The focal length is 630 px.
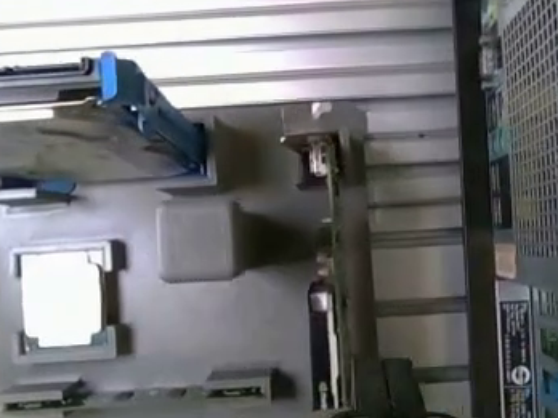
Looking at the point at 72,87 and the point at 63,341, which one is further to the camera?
the point at 63,341

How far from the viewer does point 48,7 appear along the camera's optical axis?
1.301 ft

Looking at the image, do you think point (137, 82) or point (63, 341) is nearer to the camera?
point (137, 82)

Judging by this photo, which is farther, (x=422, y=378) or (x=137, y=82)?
(x=422, y=378)

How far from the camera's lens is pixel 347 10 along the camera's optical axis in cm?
37.9

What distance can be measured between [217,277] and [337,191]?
9.0 cm

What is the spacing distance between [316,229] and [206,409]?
117 millimetres

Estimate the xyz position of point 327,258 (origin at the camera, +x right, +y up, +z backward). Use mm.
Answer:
(22, -22, -285)

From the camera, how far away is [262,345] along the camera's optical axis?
35.7cm

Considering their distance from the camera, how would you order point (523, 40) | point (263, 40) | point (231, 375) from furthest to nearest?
point (263, 40)
point (231, 375)
point (523, 40)

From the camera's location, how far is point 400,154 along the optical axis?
370 mm

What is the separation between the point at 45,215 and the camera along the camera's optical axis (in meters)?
0.373

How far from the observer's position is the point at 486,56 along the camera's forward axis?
1.095 ft

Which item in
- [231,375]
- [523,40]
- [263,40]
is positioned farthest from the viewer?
[263,40]

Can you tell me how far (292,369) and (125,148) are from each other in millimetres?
157

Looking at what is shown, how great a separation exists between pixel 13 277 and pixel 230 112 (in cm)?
15.5

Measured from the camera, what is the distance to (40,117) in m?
0.225

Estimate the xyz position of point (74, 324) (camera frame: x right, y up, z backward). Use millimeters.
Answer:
(-110, -63, -353)

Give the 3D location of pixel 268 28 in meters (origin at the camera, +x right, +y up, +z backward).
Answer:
(-0.006, 0.110, -0.383)

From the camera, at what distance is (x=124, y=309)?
1.196 feet

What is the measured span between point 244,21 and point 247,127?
6.8 cm

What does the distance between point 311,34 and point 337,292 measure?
17.3 centimetres

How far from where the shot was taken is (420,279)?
36.5cm
